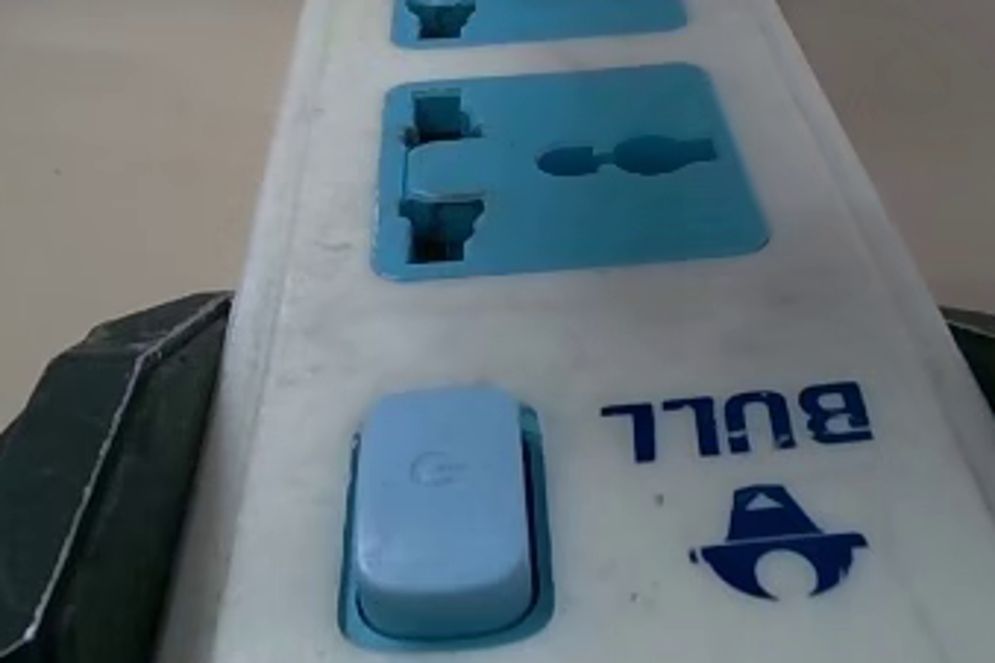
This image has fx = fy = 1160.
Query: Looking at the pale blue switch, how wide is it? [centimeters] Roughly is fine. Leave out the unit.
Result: 1
